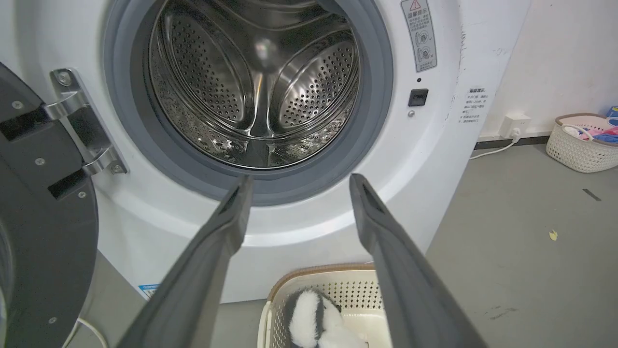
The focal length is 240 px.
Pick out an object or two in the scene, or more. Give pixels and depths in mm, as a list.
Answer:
- toy [314, 321]: 384 mm

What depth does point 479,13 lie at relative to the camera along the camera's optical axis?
0.752 ft

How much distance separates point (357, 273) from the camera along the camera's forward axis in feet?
1.54

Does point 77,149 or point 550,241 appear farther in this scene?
point 550,241

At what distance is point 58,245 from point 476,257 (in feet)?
2.79

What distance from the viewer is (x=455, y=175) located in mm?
360

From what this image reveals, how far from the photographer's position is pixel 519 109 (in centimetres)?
91.9

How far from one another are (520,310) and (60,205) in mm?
867

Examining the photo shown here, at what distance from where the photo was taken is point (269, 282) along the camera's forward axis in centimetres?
49.5

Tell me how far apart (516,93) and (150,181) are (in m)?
1.22

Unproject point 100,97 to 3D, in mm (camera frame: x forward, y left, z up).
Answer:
(266, 235, 82)

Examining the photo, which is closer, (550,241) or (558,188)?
(550,241)

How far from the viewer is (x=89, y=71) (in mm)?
249

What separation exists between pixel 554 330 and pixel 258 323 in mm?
662

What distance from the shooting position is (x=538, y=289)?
0.55m

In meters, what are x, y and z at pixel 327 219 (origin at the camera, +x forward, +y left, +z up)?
(0.417, -0.041, -0.089)

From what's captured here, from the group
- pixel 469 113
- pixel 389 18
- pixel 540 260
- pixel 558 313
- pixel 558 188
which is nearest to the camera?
pixel 389 18

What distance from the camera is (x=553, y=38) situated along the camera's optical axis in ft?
2.52
